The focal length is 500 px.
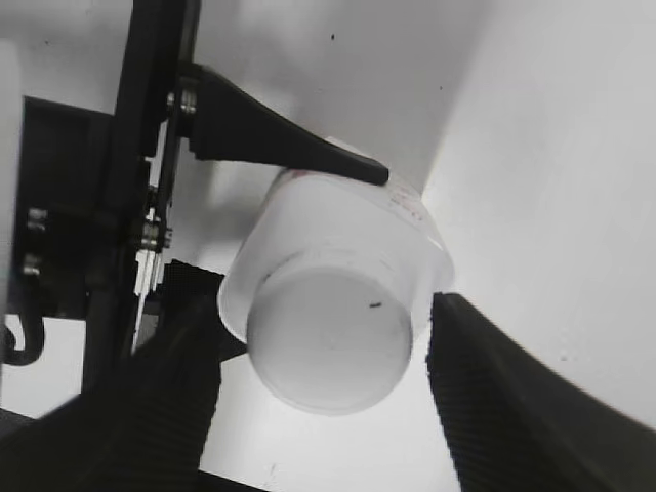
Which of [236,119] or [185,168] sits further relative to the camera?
[185,168]

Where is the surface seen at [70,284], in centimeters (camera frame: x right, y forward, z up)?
(-6.8, 13.3, -1.5)

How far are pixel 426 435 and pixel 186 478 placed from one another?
0.194 m

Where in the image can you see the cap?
(330, 341)

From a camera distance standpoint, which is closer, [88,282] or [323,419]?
[88,282]

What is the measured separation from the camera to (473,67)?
8.14 inches

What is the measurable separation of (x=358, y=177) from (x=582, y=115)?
117 millimetres

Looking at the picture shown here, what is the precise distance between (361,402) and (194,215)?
0.466ft

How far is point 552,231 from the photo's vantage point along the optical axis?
0.230m

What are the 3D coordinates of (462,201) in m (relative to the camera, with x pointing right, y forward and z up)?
(0.059, 0.225, 0.012)

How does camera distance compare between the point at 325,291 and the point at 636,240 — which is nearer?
the point at 325,291

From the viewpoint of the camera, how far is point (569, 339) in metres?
0.248

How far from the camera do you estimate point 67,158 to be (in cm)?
12.8

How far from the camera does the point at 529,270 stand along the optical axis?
23.6 cm

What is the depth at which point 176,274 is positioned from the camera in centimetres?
20.3

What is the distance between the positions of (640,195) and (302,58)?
0.525ft

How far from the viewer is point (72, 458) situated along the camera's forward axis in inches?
2.44

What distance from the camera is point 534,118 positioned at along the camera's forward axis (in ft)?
0.703
